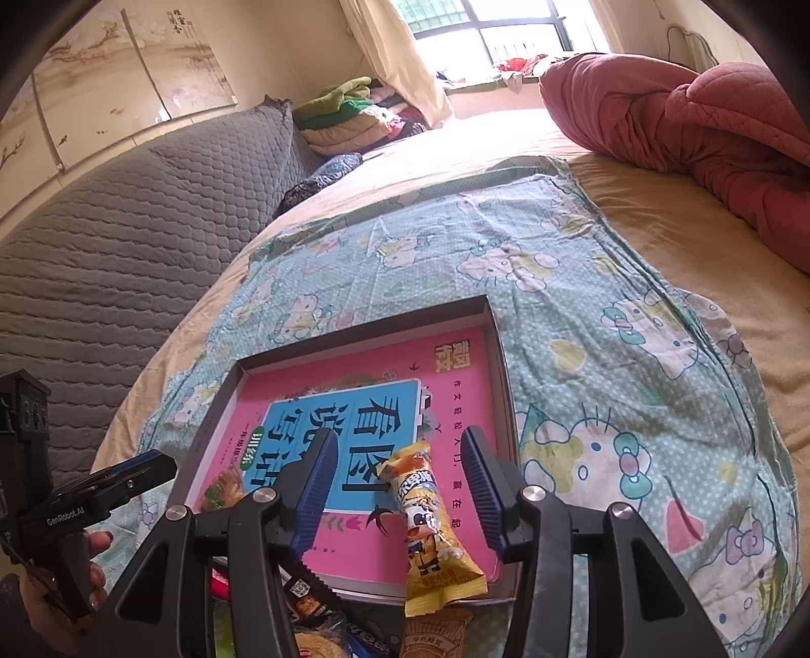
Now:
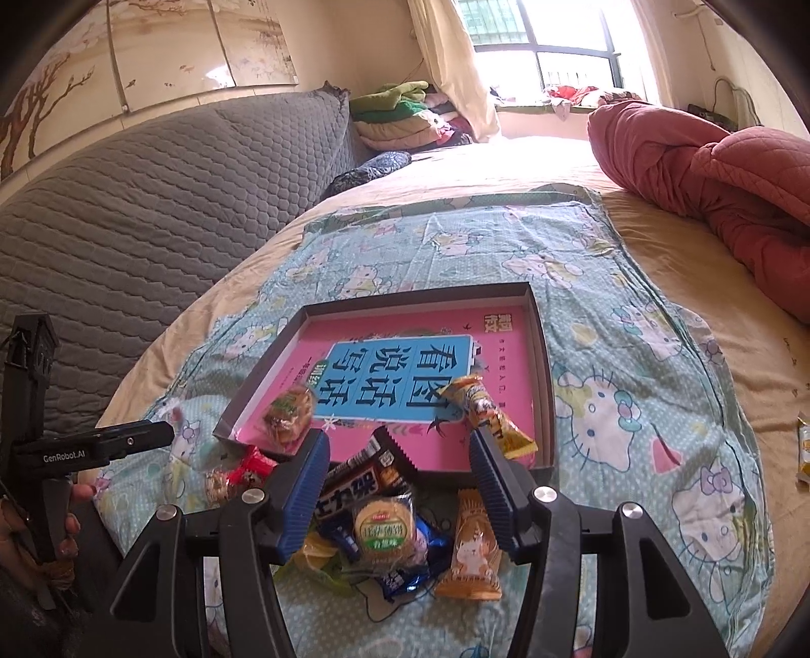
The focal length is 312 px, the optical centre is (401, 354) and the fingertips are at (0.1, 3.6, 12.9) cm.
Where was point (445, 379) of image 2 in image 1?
[386, 449]
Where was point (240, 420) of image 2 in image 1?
[188, 503]
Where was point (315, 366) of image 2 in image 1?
[252, 435]
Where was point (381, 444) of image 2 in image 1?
[292, 573]
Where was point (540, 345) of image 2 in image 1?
[502, 385]
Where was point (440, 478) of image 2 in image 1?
[373, 604]
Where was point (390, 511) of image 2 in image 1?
[312, 648]
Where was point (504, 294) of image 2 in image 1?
[458, 315]
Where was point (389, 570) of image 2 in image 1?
out of view
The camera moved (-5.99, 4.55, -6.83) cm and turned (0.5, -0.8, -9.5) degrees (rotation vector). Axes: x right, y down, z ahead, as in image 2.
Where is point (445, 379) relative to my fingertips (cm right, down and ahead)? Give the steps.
In image 1: (386, 449)
Lens distortion: small
Corrected for the turn = (386, 449) rotated by (-0.5, 0.8, 9.5) degrees = (375, 448)
Parallax in x = 375 - 445 = -70 px
Pixels from centre = 375 - 401 = -26 px
Depth = (focal length · move right - pixels from centre · move ahead) / parallax = (312 · (-5.99) - (-26) · (-6.83)) / (-70) = (-1868.88 - 177.58) / (-70) = -2046.46 / (-70) = 29.2 cm
Right of the camera = (x - centre x) · depth / focal length = (445 - 401) · 29.2 / 312 = 4.1 cm
Down from the camera = (y - centre y) · depth / focal length = (379 - 354) · 29.2 / 312 = 2.3 cm
From the fingertips = (right, down, depth) - fingertips = (4.1, 2.3, 29.2) - (0.1, 3.6, 12.9) = (4.0, -1.3, 16.3) cm
Is that point where the fingertips would close? no
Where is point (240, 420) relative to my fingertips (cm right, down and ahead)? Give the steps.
In image 1: (188, 503)
Lens distortion: too large to triangulate
Depth ≈ 30.0 cm
Right of the camera ≈ -17.4 cm
Down from the camera ≈ 7.2 cm
From the fingertips = (right, down, depth) - fingertips = (-17.4, 7.2, 30.0) - (0.1, 3.6, 12.9) = (-17.5, 3.6, 17.1) cm
Is that point where the fingertips would close? no
